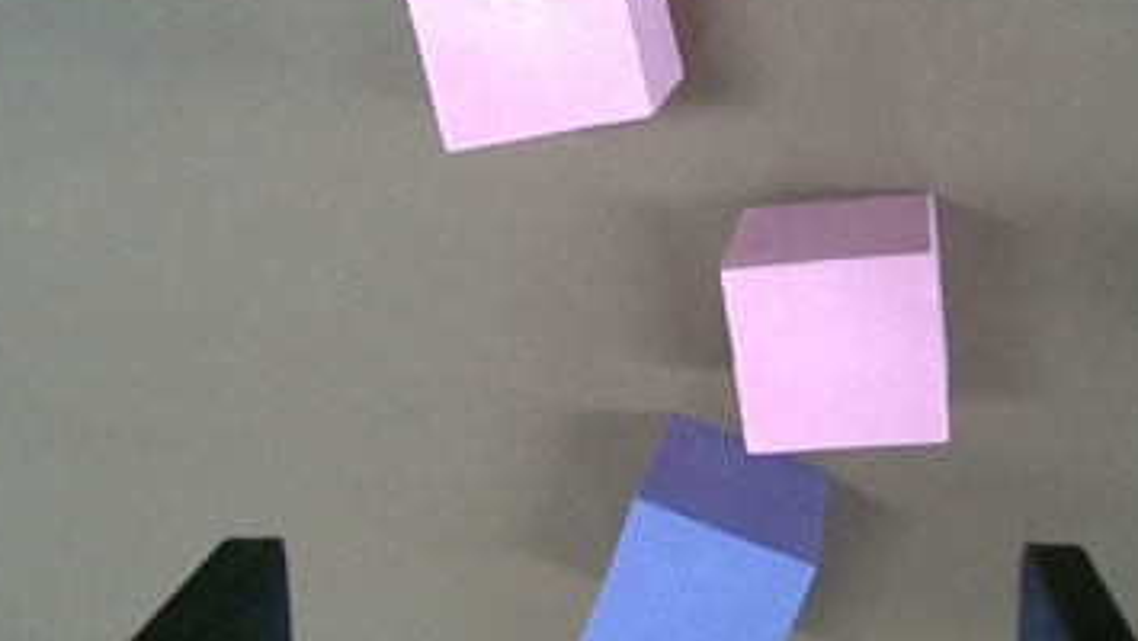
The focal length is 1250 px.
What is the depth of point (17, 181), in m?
0.452
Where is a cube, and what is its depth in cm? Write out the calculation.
Location: (716, 556)
Edge pixels: (626, 529), (801, 599)
Apparent size = √((801 - 626)² + (599 - 529)²) = 188 px
Physical size ≈ 5.9 cm
Depth = focal length · physical size / apparent size = 1250 · 5.9 / 188 = 39.2 cm
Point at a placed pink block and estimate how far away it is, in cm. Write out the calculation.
Location: (831, 283)
Edge pixels: (826, 202), (843, 445)
Apparent size = √((843 - 826)² + (445 - 202)²) = 244 px
Physical size ≈ 7.7 cm
Depth = focal length · physical size / apparent size = 1250 · 7.7 / 244 = 39.4 cm
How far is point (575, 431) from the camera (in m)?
0.450
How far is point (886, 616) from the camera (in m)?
0.454
